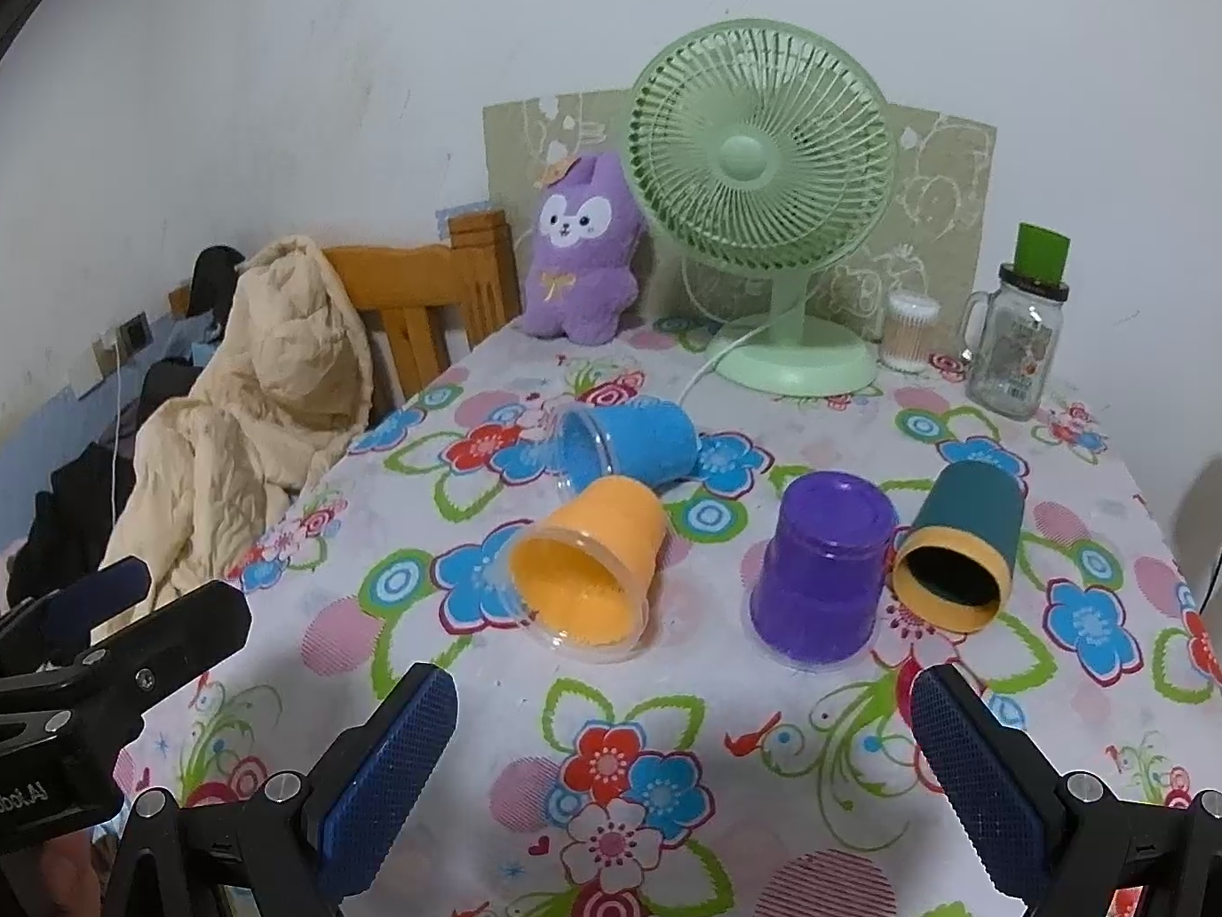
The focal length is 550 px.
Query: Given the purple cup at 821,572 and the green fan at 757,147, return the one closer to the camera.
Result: the purple cup
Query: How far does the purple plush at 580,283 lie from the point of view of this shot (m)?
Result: about 0.54 m
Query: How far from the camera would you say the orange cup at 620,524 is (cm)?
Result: about 26 cm
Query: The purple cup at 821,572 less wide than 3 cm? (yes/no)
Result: no
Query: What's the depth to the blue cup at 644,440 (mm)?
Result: about 339 mm
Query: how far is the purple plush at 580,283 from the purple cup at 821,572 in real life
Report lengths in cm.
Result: about 44 cm
